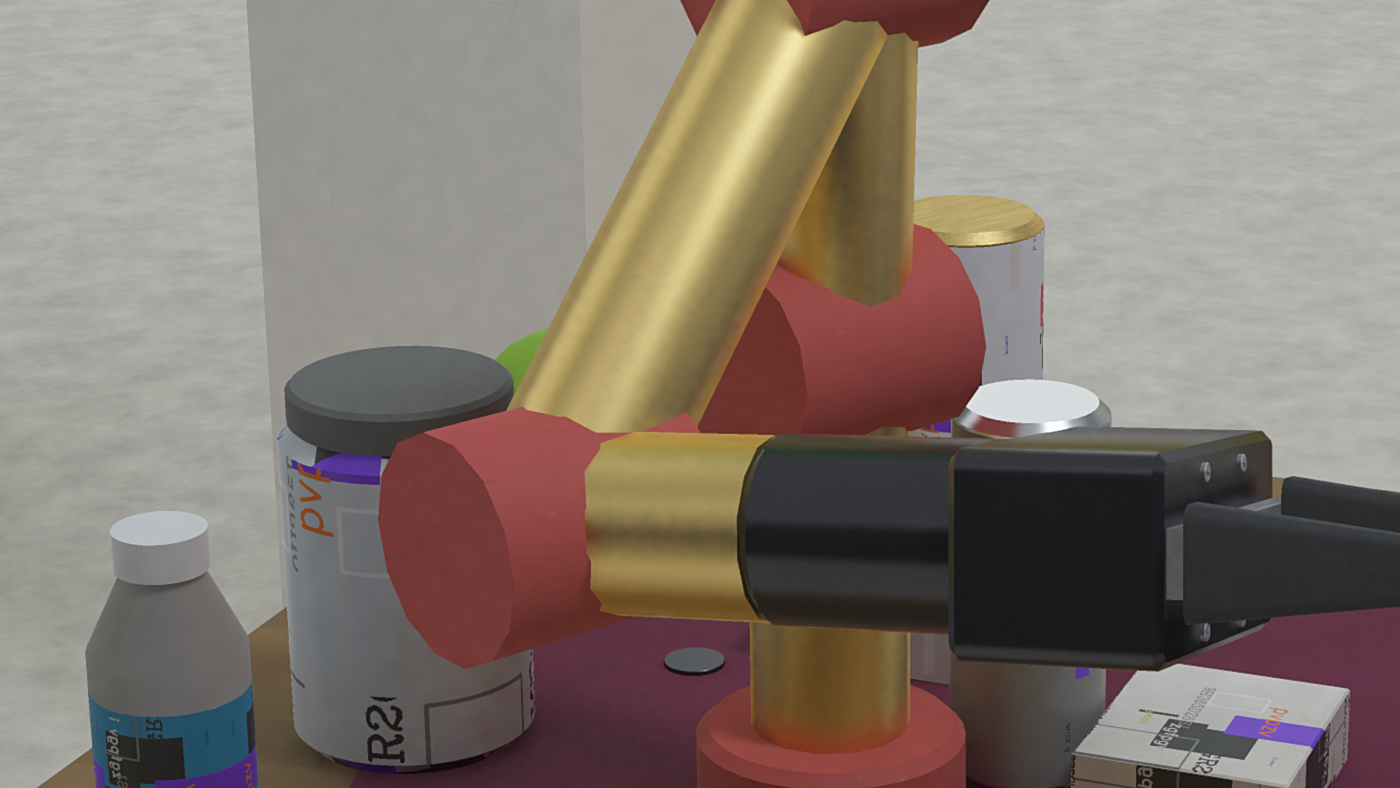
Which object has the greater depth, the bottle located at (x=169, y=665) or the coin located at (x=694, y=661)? The coin.
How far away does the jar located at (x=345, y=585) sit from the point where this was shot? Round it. 118cm.
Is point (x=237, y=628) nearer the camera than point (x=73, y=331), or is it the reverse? Point (x=237, y=628).
